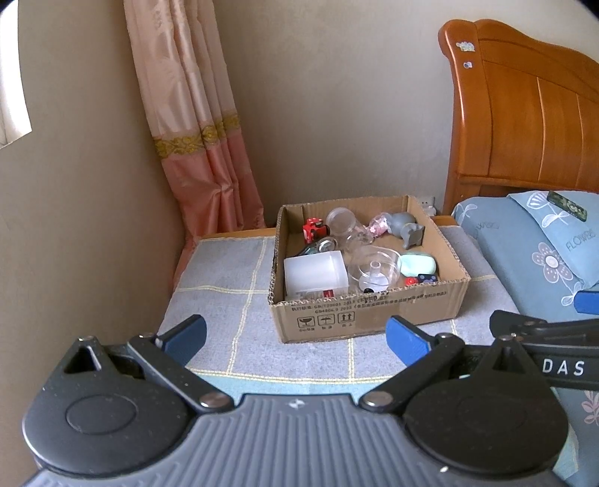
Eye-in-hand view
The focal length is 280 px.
- Which way should the mint case at (417, 264) be pushed to move it toward the nearest side edge of the photo, right or left?
= right
- Suppose the mint case at (417, 264) and a cup placed at the exact middle of the image trade positions. Which way does the mint case at (417, 264) travel, right or left?
= left
